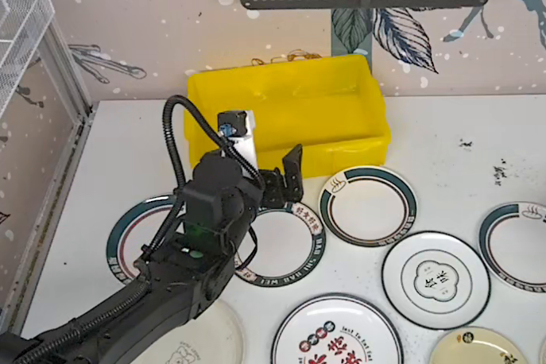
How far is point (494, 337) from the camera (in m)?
0.894
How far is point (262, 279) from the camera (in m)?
0.965
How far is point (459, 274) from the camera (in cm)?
97.6
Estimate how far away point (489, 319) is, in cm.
92.4
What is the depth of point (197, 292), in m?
0.619
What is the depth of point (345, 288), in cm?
96.5
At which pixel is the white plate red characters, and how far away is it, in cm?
(337, 359), 88.0 cm
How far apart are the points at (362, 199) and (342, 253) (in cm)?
12.5
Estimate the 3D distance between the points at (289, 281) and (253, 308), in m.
0.073
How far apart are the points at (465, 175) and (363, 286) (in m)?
0.317
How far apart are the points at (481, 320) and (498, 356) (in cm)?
5.9
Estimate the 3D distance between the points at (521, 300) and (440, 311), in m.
0.136
